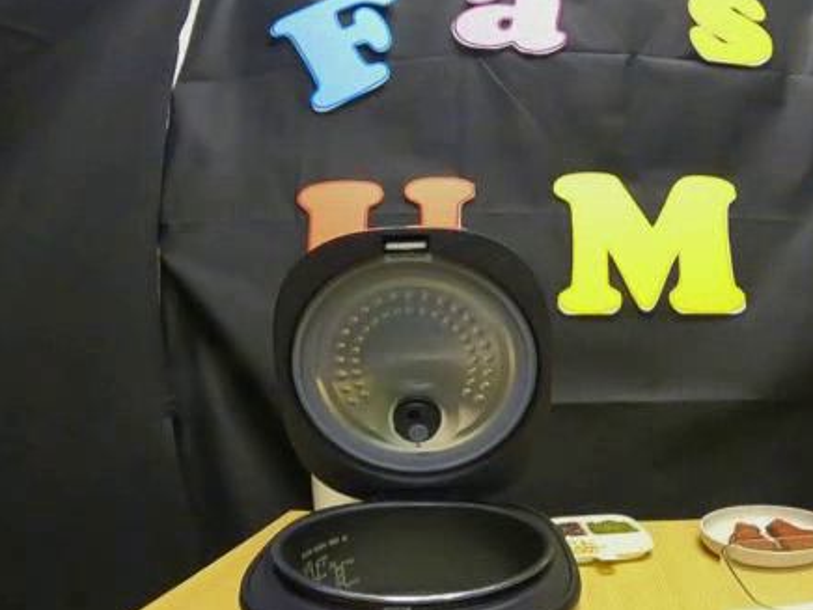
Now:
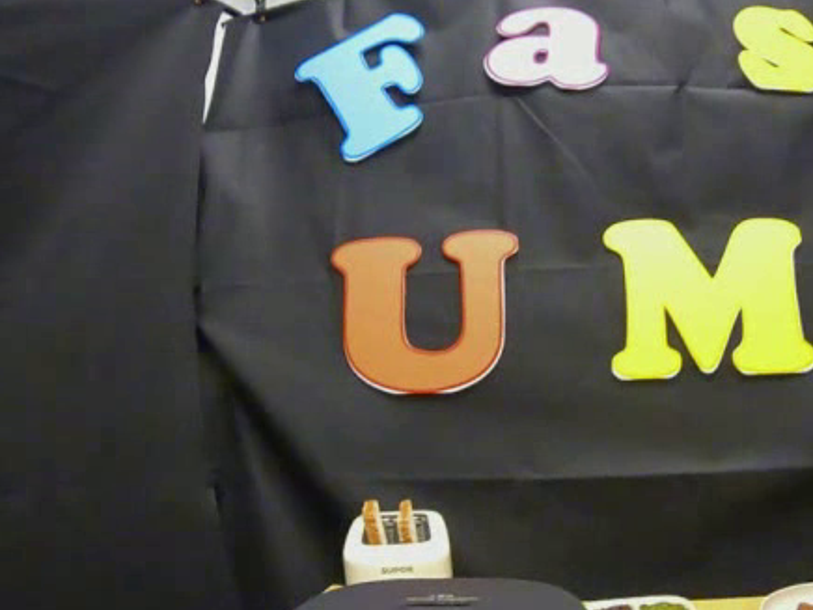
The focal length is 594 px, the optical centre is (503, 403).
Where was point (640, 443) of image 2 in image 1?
[582, 372]
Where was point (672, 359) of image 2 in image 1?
[613, 297]
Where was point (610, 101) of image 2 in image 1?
[567, 66]
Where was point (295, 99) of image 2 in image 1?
[268, 53]
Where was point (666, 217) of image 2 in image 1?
[613, 171]
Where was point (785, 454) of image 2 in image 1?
[718, 389]
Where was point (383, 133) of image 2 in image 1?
[351, 87]
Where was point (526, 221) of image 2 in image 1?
[483, 170]
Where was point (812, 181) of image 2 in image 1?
[750, 146]
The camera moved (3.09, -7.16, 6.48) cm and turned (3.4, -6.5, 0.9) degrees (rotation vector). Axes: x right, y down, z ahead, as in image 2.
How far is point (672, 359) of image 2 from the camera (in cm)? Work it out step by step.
In image 1: (613, 297)
Lens distortion: too large to triangulate
Depth by eye ≈ 95.1 cm
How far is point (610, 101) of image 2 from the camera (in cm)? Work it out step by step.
In image 1: (567, 66)
Lens distortion: too large to triangulate
Depth by eye ≈ 93.3 cm
